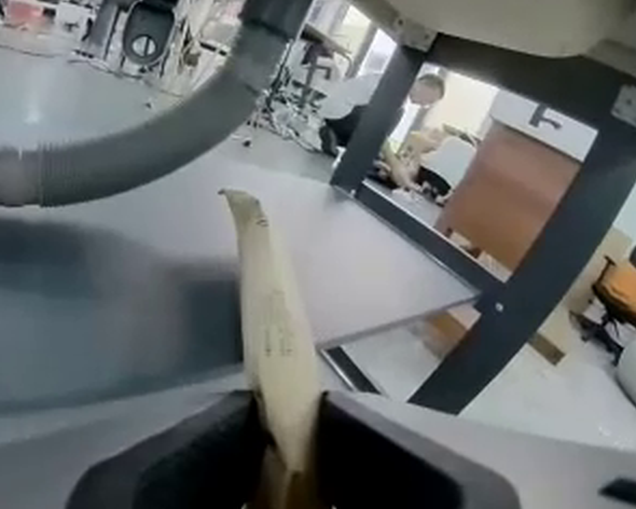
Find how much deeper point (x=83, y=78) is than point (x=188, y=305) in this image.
867 mm
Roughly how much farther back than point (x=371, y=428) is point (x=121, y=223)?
93 mm
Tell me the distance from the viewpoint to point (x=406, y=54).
459 mm
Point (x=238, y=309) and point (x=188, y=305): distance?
26 mm
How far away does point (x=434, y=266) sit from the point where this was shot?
403 mm
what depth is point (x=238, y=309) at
161 mm
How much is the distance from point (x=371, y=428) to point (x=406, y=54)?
538 mm
